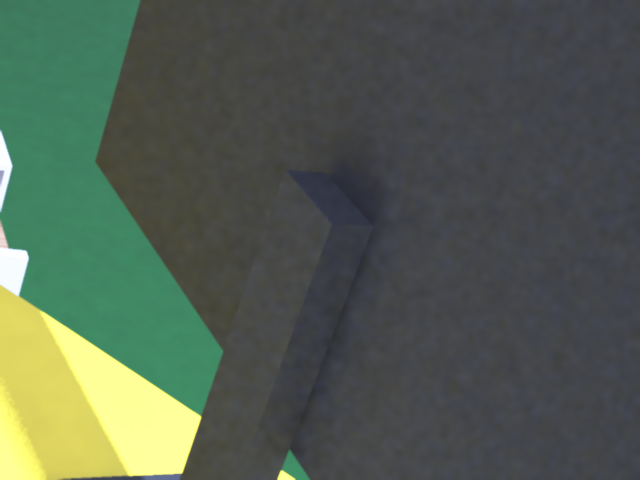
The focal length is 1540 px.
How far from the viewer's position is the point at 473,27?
0.717 metres

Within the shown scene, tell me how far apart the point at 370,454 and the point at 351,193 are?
0.135 meters

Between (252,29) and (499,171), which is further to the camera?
(252,29)

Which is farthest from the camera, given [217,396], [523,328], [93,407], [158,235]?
[93,407]

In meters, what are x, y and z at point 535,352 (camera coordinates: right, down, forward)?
(0.094, 0.049, 0.671)

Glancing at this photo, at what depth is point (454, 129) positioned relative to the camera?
28.60 inches

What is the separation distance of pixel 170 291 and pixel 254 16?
2286 mm

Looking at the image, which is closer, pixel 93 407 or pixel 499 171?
pixel 499 171

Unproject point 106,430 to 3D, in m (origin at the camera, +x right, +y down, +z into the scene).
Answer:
(-0.144, 0.129, 1.040)

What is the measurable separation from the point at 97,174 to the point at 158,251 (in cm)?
256.2

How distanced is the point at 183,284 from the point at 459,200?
283 mm

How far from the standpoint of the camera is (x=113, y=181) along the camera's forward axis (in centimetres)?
105.0

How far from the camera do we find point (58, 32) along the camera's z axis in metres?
4.191

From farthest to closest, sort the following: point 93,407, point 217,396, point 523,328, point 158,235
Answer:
point 93,407 > point 158,235 > point 217,396 > point 523,328

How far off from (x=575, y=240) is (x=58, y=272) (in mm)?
2506

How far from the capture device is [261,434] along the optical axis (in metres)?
0.823

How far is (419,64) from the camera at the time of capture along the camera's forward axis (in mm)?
752

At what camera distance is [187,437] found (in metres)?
1.063

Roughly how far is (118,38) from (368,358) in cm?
361.4

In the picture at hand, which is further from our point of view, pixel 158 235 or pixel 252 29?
pixel 158 235

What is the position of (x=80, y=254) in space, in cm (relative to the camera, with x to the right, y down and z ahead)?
(-49.3, 3.0, 316.8)

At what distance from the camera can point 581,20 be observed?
65.4 cm

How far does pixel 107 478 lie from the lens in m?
0.978
